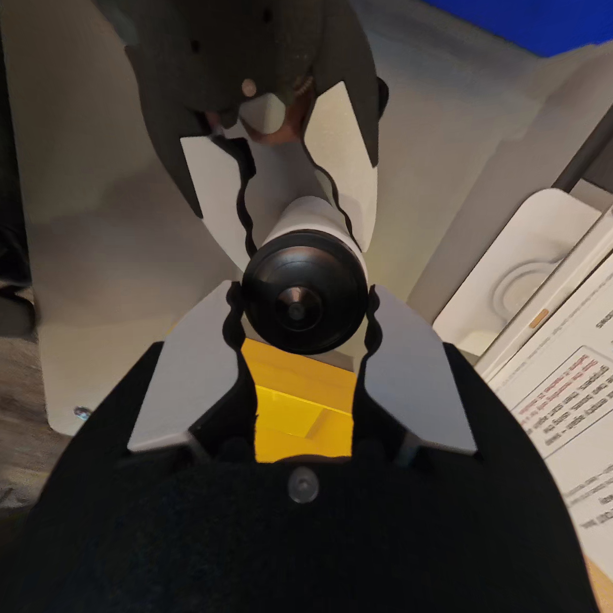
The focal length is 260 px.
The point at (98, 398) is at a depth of 18 in.
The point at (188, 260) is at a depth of 13 in.
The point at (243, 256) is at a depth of 7 in.
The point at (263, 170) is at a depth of 11 in.
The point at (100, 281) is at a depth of 14 in.
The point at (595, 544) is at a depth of 8 in.
